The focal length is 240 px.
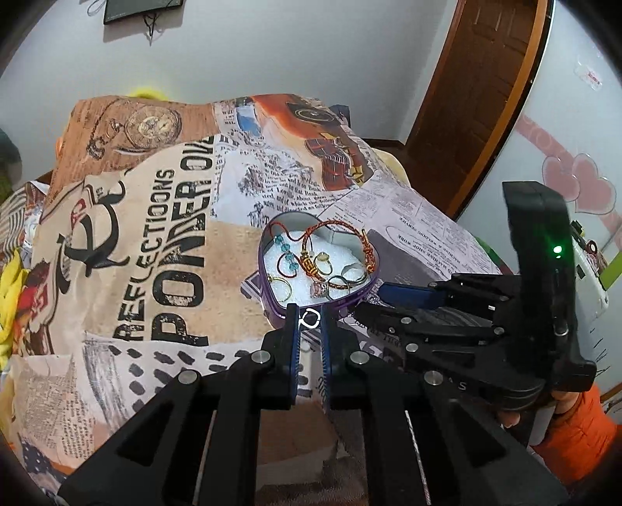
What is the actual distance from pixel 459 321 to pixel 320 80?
61.26 inches

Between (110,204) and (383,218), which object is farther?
(383,218)

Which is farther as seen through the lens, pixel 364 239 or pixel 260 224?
pixel 260 224

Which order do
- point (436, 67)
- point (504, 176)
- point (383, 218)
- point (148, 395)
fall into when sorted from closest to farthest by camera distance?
point (148, 395), point (383, 218), point (504, 176), point (436, 67)

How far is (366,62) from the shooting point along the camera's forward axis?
123.7cm

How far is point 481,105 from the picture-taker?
1189 mm

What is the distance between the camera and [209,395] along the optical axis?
0.062 m

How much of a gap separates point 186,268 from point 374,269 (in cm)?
15.0

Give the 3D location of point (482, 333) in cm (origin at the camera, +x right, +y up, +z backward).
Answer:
(9.7, -4.7, -10.4)

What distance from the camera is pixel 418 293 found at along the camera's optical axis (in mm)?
176

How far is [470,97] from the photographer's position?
123.5cm

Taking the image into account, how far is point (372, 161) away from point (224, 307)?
363mm

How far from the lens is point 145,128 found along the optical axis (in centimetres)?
35.5

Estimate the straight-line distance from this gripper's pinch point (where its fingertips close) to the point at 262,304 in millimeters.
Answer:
65

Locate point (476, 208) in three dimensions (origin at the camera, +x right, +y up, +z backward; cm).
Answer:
(86.5, 22.2, -103.1)

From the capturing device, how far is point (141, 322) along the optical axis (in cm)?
13.0

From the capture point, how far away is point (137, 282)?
153 millimetres

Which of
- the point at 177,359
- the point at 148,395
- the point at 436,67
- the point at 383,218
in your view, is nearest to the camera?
the point at 148,395

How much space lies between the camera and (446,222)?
0.312 m

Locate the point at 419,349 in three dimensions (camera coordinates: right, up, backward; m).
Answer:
(0.058, -0.053, -0.111)

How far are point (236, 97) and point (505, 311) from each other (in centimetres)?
144.1

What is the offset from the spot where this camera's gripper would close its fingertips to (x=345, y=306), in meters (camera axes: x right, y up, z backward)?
(0.025, -0.006, -0.041)

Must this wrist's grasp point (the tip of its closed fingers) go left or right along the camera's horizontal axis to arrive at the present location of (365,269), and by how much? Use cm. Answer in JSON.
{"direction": "right", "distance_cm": 4.4}

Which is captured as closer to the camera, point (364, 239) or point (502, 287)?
point (502, 287)

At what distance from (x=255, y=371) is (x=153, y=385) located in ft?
0.276

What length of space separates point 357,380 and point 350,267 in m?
0.129

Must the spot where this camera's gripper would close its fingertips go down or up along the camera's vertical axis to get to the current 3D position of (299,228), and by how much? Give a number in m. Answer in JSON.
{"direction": "up", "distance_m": 0.055}
